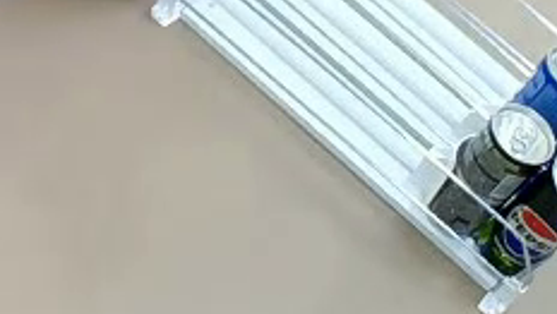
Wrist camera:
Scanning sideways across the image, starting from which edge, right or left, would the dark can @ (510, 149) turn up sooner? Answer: Right.
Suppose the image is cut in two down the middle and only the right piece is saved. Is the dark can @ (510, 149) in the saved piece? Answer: Yes.
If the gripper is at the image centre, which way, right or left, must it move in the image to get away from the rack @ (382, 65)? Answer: Left.
